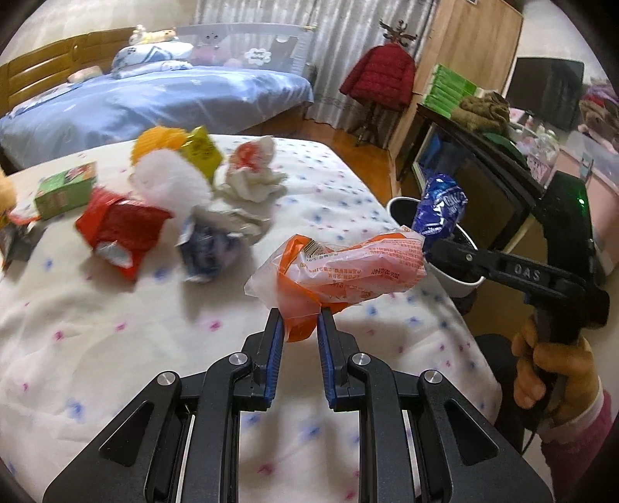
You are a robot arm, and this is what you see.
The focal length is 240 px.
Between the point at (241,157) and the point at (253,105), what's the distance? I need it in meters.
0.864 meters
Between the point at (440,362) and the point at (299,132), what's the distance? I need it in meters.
2.117 meters
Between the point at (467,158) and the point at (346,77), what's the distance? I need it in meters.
2.102 meters
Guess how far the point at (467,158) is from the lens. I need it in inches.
21.3 inches
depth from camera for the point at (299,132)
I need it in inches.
75.8 inches
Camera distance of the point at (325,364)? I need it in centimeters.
8.3 centimeters
